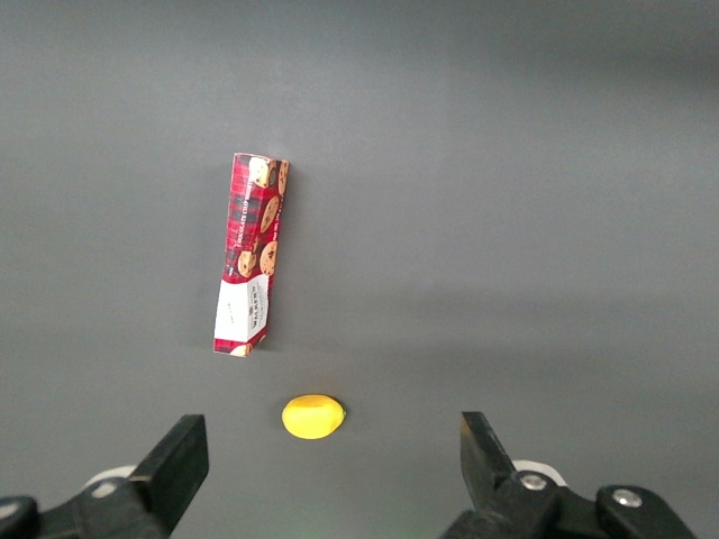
| which nearer the spot at <513, 481> or the spot at <203, 38> | The spot at <513, 481>. |
| dist the spot at <203, 38> to the spot at <513, 481> | 56.5 centimetres. |
| estimated depth of the spot at <52, 346> | 58.0 centimetres. |
| estimated depth of the spot at <444, 142> | 53.5 centimetres. |
| the spot at <75, 48> distance from lens | 50.6 centimetres. |
| distance camera to the spot at <314, 294> | 57.5 centimetres. |
| the spot at <174, 325> observed depth | 57.6 centimetres. |
